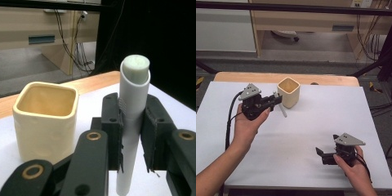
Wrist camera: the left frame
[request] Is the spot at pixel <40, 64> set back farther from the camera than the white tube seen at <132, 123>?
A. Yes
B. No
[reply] A
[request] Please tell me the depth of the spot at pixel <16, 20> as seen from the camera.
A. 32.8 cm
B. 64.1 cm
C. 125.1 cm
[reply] C
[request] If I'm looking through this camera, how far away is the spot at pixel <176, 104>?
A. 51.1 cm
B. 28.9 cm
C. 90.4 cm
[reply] A
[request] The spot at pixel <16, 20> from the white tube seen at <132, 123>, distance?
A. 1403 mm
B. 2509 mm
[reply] A
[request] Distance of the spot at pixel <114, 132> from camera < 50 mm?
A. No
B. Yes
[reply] A
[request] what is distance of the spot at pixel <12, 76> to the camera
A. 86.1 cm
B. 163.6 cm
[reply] B
